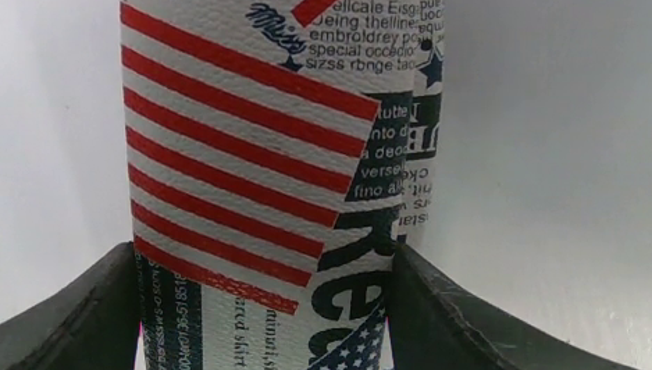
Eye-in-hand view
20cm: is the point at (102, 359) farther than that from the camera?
no

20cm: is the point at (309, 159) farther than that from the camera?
no

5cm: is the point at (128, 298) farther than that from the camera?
yes

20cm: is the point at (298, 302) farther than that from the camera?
no

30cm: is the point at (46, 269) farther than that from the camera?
yes

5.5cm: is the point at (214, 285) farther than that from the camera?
yes

